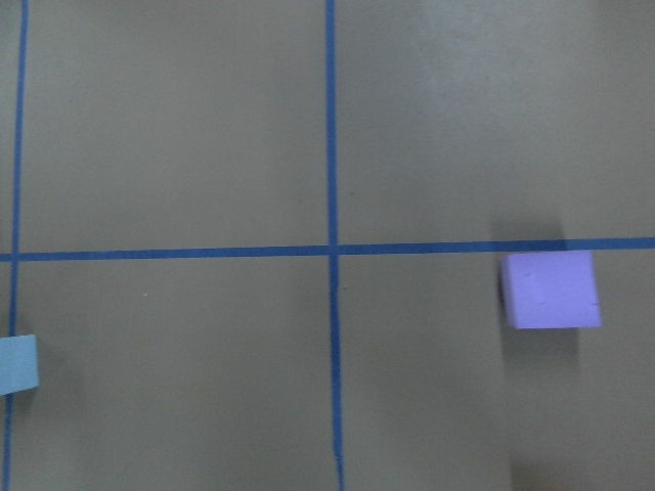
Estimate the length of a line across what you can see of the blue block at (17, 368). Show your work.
Physical size: about 5.8 cm
Edges: (16, 337), (19, 390)
Apparent size = sqrt((19 - 16)^2 + (390 - 337)^2) = 53 px
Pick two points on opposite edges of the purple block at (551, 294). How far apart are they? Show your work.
Physical size: about 5.9 cm
Edges: (549, 252), (553, 327)
Apparent size = sqrt((553 - 549)^2 + (327 - 252)^2) = 75 px
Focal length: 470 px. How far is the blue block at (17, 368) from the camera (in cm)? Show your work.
Depth = focal length * physical size / apparent size = 470 * 5.8 / 53 = 51.4 cm
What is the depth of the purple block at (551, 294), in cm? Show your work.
Depth = focal length * physical size / apparent size = 470 * 5.9 / 75 = 37.0 cm
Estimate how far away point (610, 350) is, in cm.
41.0
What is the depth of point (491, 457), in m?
0.42
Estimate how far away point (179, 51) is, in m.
0.54
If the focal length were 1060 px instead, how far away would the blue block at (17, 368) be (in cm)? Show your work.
Depth = focal length * physical size / apparent size = 1060 * 5.8 / 53 = 116.0 cm
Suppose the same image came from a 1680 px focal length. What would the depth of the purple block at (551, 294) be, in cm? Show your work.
Depth = focal length * physical size / apparent size = 1680 * 5.9 / 75 = 132.2 cm
